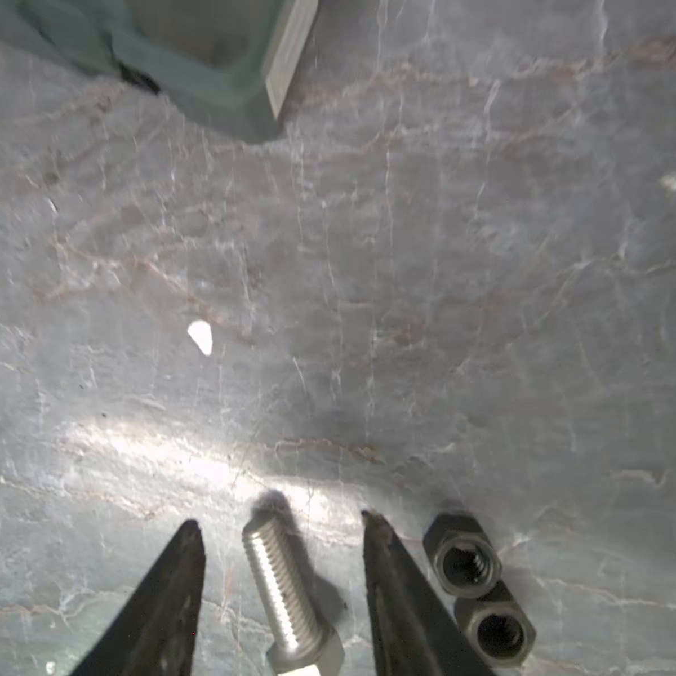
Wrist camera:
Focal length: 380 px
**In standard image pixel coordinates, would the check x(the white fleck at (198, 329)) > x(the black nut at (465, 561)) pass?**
No

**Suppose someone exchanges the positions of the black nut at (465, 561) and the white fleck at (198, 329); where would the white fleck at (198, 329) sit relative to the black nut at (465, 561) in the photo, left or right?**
Right

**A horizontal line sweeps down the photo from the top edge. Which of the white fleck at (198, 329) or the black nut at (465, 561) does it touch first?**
The white fleck

